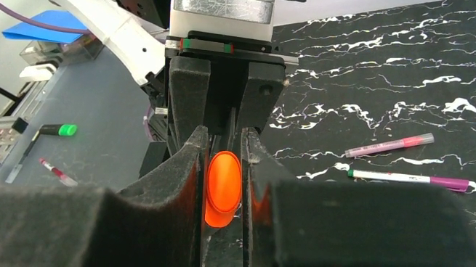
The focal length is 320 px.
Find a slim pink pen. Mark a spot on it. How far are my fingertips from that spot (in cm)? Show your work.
Where the fingertips would meet: at (226, 133), depth ≈ 14.9 cm
Slim pink pen: at (425, 139), depth ≈ 43.3 cm
Ahead = object depth − fingertip depth = 43.3 − 14.9 = 28.4 cm
Right of the fingertips ≈ 26.0 cm
Down from the fingertips ≈ 4.3 cm
Straight-line distance = √(ahead² + right² + down²) = √(28.4² + 26.0² + 4.3²) = 38.7 cm
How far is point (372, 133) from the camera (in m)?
0.470
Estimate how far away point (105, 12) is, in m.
0.436
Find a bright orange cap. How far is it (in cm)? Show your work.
Location: (224, 187)
Edges: (221, 227), (226, 151)
Apparent span = √((226 − 221)² + (227 − 151)²) = 76 px
Real span ≈ 3.1 cm
Distance from the camera = focal length × real span ÷ apparent span = 320 × 3.1 ÷ 76 = 13.1 cm
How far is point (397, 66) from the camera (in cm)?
53.6
